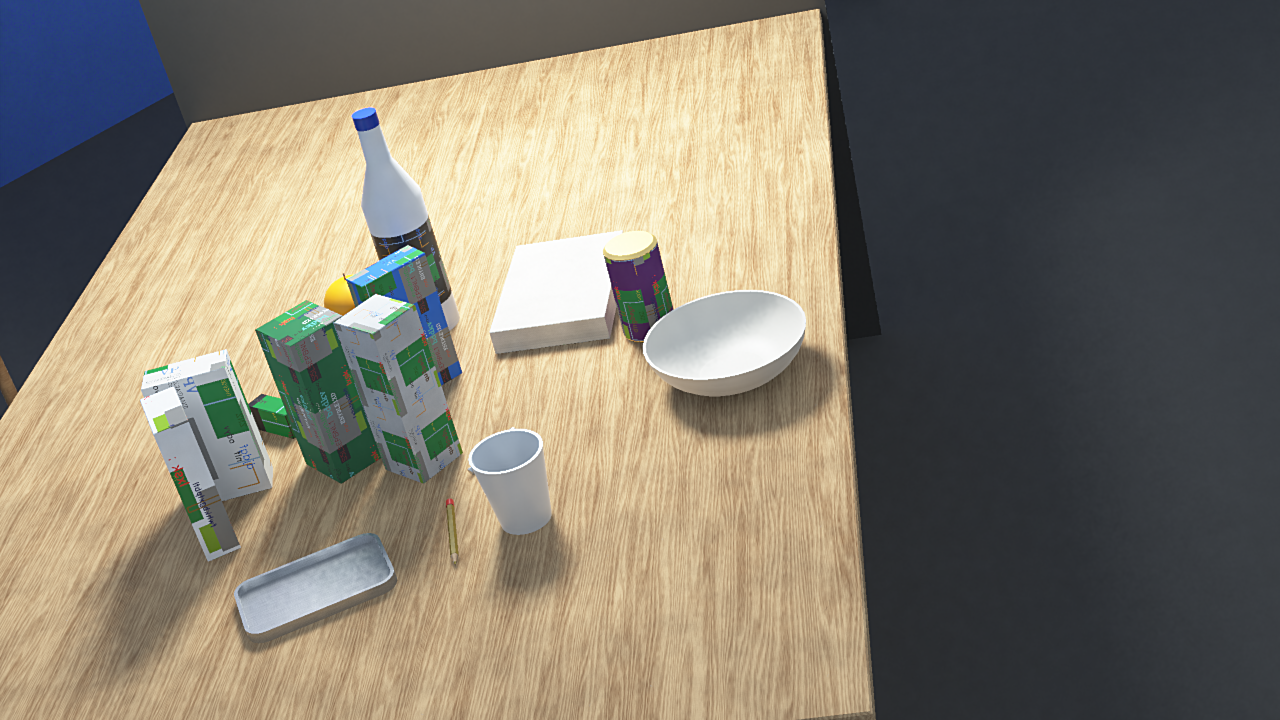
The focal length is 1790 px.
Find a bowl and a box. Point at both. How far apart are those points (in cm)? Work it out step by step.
Bowl: pixel (726, 342), depth ~ 209.2 cm
Box: pixel (555, 295), depth ~ 222.9 cm
Gap in the image plane ~ 21.5 cm
Depth gap = 222.9 - 209.2 = 13.7 cm
Total distance = sqrt(gap in the image plane**2 + depth gap**2) = sqrt(21.5**2 + 13.7**2) = 25.5 cm
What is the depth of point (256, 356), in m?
2.333
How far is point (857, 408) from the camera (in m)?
3.083
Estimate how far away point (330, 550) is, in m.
1.901
